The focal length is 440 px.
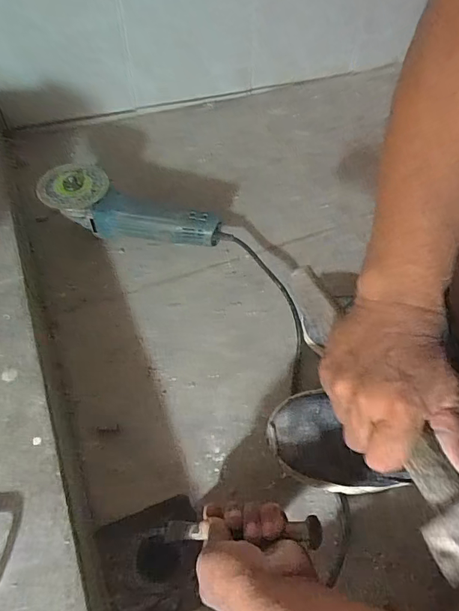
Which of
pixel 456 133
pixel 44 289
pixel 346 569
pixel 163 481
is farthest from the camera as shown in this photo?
pixel 44 289

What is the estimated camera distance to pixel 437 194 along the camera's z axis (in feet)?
1.04

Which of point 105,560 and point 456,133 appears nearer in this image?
point 456,133

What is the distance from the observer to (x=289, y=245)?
710mm

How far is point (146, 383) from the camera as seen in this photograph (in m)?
0.57

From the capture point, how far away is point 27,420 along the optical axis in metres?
0.44

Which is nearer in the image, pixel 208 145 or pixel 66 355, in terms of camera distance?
pixel 66 355

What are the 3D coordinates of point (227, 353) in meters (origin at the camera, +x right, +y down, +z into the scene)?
(-0.002, 0.064, 0.588)

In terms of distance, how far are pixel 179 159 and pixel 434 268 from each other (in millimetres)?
593

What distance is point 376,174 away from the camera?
0.80m

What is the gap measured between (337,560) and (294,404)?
0.527ft

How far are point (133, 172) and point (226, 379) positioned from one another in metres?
0.45

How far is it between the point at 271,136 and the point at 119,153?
11.73 inches

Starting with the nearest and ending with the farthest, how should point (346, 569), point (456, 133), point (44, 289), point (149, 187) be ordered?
point (456, 133), point (346, 569), point (44, 289), point (149, 187)

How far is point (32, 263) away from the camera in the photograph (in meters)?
0.66

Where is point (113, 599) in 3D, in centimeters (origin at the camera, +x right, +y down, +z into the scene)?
(-11.7, 29.6, 43.9)

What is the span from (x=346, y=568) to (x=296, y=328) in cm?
28.9

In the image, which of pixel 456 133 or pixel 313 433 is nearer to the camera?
pixel 456 133

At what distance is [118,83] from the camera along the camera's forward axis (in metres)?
0.88

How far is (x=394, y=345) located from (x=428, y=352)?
0.02 metres

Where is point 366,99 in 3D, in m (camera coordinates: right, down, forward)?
(0.303, -0.456, 0.966)

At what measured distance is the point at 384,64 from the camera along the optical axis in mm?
1015

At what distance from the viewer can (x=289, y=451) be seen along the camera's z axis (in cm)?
46.5
